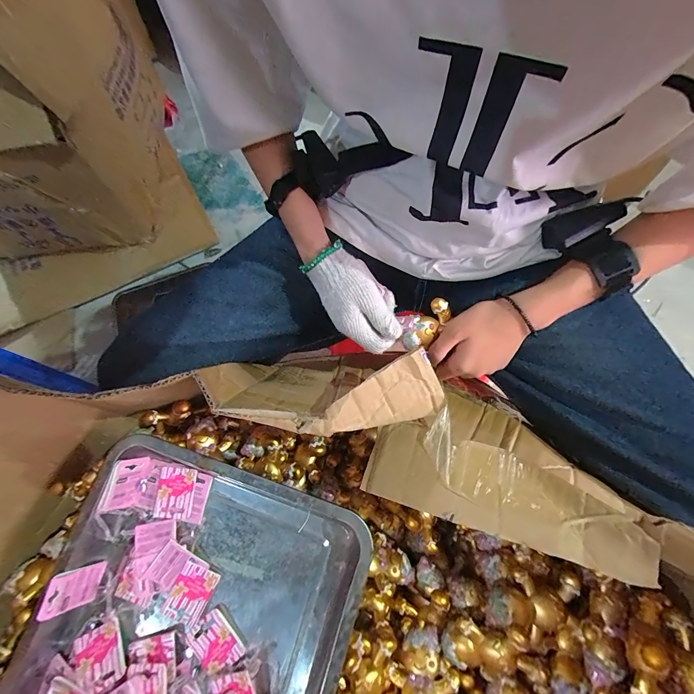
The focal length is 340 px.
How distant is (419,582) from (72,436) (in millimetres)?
504

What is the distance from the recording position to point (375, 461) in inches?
14.83

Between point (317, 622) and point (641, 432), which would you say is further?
point (317, 622)

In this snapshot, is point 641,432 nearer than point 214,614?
Yes

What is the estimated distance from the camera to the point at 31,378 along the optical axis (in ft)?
2.195

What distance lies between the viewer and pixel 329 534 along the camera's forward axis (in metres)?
0.413

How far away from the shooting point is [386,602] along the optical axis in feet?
1.441

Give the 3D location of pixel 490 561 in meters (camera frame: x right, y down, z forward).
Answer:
(0.180, 0.268, 0.421)

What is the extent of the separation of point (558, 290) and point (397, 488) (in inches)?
10.06

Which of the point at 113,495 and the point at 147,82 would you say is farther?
the point at 147,82

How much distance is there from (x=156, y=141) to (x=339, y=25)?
113.1cm

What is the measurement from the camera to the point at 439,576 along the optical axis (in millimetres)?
457

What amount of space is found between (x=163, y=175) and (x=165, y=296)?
1.444 feet

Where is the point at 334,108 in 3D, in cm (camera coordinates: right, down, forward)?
(-1.0, -19.7, 27.8)

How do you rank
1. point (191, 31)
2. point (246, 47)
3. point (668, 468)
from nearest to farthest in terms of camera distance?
point (191, 31) < point (246, 47) < point (668, 468)

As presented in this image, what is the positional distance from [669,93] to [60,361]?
4.509ft

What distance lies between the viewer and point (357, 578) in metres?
0.359

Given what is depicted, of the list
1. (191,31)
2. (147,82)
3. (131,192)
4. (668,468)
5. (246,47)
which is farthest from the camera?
(147,82)

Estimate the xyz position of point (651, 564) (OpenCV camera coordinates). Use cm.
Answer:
(22.5, 16.1, 24.9)

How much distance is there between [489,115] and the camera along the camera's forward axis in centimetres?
24.7

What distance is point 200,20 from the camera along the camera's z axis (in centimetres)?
23.1

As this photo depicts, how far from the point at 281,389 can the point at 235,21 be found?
1.093ft

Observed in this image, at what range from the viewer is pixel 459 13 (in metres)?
0.209
